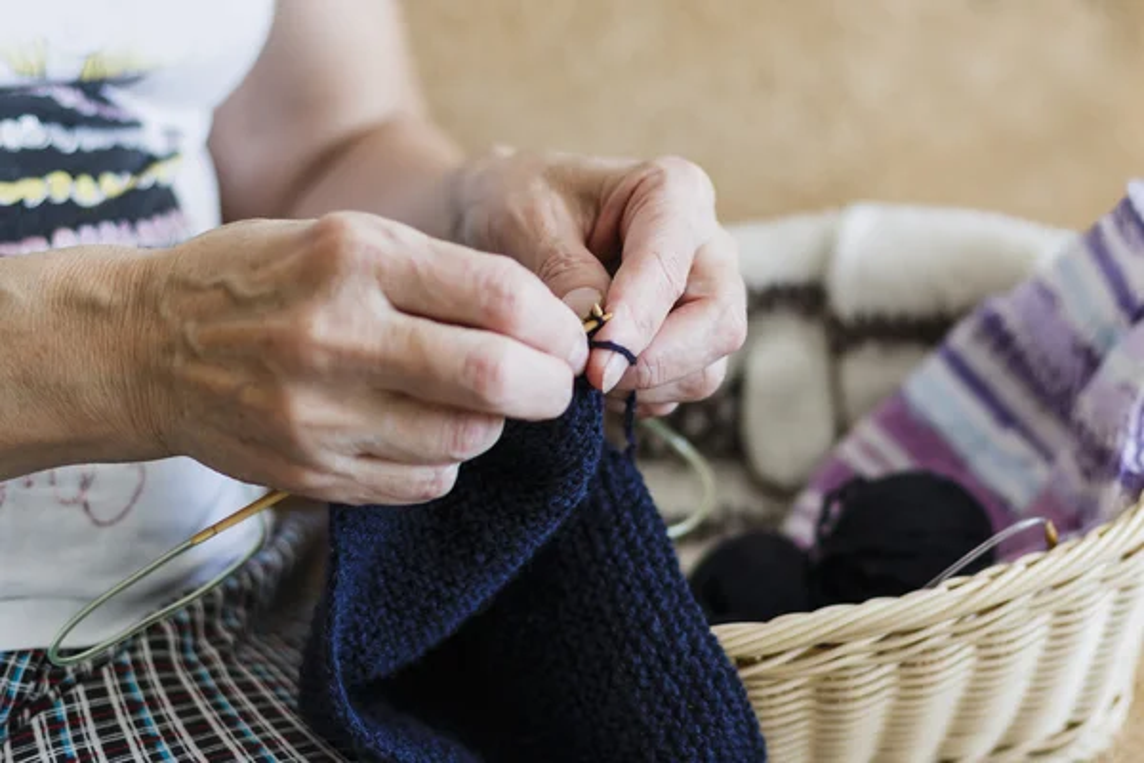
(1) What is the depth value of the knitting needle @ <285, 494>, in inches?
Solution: 21.8 in
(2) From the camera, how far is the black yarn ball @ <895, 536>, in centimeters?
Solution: 75.7 cm
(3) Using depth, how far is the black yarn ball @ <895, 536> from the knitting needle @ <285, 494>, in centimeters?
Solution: 31.3 cm
